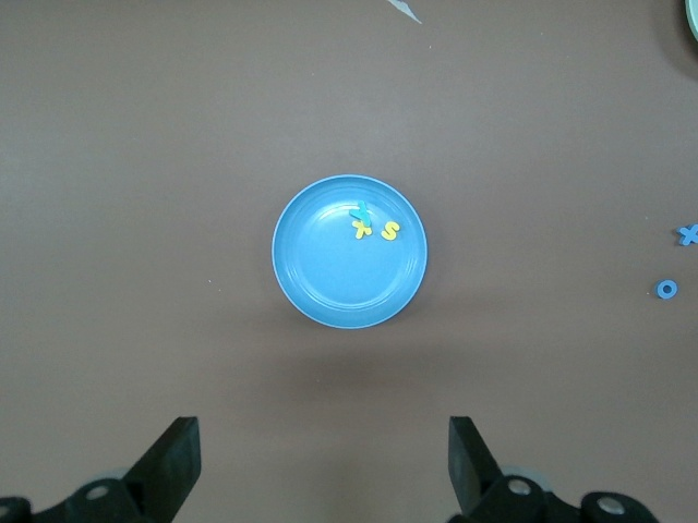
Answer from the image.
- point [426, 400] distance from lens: 58.6 cm
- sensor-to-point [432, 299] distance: 56.7 cm
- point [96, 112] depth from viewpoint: 55.1 cm
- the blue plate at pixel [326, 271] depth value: 55.8 cm
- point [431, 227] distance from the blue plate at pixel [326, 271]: 14.9 cm
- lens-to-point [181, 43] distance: 53.5 cm
